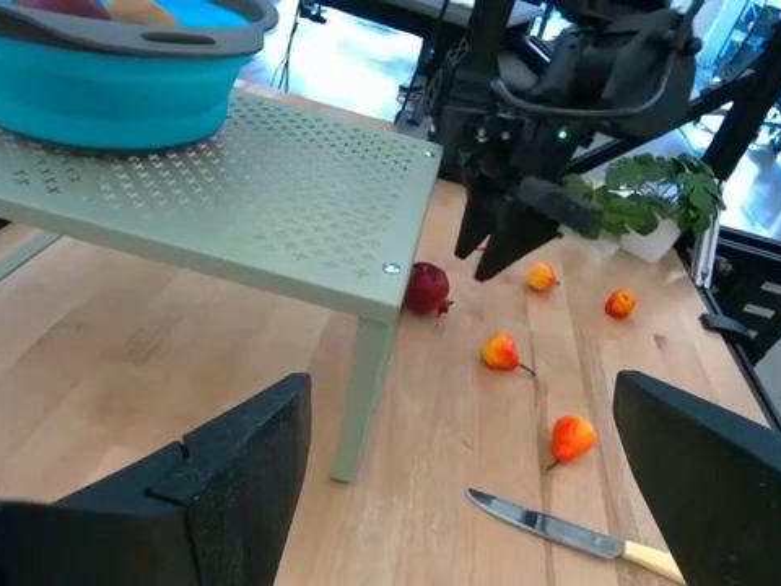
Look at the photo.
* **TCP delta to the bowl located at (80, 82):** 16.8 centimeters left; 6.7 centimeters up; 16.9 centimeters forward.
